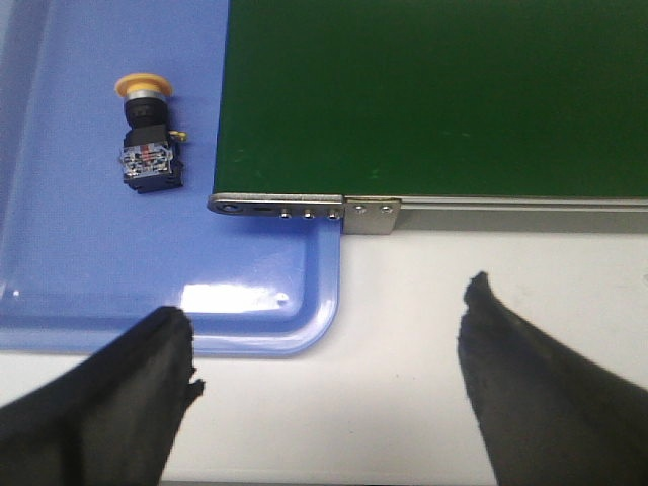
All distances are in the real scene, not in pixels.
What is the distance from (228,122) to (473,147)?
148mm

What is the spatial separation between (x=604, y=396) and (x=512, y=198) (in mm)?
224

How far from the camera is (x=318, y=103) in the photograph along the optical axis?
0.305 meters

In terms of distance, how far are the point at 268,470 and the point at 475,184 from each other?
0.702 feet

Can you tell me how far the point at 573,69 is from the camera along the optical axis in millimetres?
305

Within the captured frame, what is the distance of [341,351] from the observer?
0.328m

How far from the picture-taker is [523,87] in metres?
0.303

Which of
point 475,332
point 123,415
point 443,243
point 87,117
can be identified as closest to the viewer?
point 123,415

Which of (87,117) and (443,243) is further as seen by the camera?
(87,117)

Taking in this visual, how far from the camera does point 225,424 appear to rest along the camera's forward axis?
1.039 ft

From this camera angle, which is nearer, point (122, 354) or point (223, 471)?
point (122, 354)

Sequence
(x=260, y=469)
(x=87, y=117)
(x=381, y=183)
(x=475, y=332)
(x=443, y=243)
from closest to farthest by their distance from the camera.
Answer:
(x=475, y=332), (x=381, y=183), (x=260, y=469), (x=443, y=243), (x=87, y=117)

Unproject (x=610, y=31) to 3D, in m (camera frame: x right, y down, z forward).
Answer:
(0.177, -0.117, 0.311)

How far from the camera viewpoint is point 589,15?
0.315 metres

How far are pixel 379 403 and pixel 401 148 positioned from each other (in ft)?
0.531

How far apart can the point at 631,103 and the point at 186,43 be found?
317mm

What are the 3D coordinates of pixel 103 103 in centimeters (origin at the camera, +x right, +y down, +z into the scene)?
(-16.9, -8.9, 38.3)

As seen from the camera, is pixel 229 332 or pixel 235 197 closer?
pixel 235 197

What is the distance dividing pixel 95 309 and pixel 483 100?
0.286m

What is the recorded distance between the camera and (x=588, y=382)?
0.255ft

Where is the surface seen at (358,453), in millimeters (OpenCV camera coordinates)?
(21, 144, 310)

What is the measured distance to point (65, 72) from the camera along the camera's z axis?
39.0cm

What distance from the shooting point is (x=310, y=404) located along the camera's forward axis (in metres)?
0.319
